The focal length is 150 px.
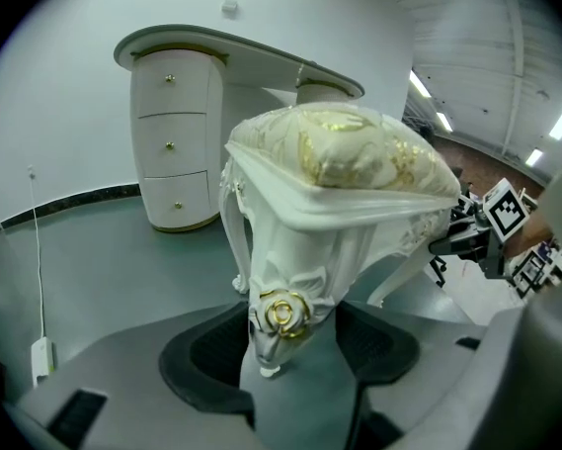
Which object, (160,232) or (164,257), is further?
(160,232)

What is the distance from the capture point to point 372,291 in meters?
0.47

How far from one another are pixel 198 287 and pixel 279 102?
1.25 metres

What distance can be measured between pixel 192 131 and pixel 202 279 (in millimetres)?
537

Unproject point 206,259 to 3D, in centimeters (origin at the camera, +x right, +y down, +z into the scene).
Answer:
(-28.2, 12.9, 53.2)

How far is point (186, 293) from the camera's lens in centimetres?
40.6

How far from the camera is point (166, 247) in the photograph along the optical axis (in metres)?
0.55

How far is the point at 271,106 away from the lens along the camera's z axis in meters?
0.95

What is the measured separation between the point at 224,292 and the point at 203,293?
0.218 feet

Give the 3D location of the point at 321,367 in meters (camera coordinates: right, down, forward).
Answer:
(0.098, 0.374, 0.289)

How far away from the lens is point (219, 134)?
1.962 ft

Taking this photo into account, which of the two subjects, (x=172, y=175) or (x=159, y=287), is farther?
(x=172, y=175)

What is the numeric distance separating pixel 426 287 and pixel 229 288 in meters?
0.86

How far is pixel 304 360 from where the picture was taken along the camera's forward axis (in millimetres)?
303

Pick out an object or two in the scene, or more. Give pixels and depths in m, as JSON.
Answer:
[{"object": "white dressing table", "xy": [179, 135], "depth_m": 0.449}]

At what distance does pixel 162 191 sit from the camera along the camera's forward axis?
1.729ft

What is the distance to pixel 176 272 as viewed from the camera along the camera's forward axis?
1.514ft

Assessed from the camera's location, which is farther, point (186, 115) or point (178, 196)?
point (178, 196)
